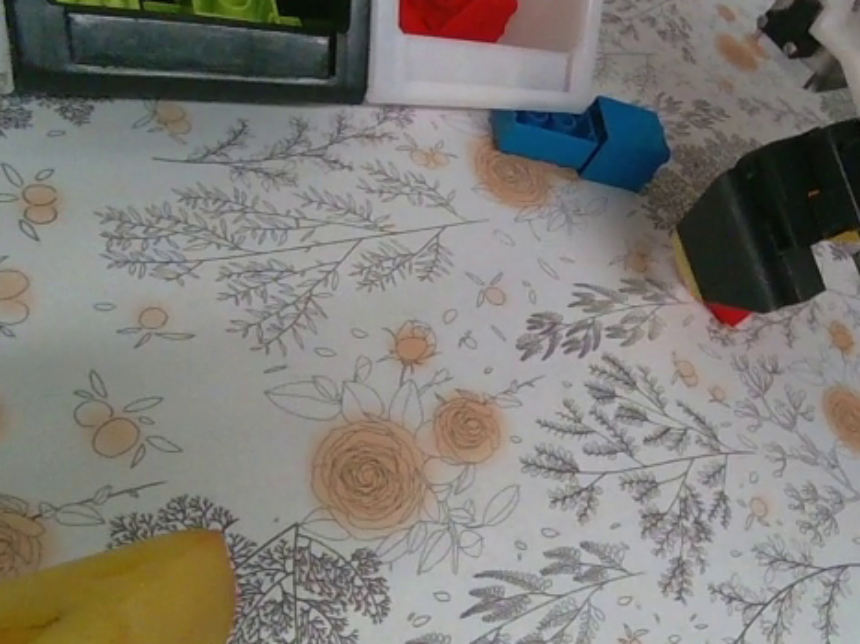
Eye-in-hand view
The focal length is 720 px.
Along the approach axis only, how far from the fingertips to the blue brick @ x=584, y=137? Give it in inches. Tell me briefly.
Roughly 11.7 inches.
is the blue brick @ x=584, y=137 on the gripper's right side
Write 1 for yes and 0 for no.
1
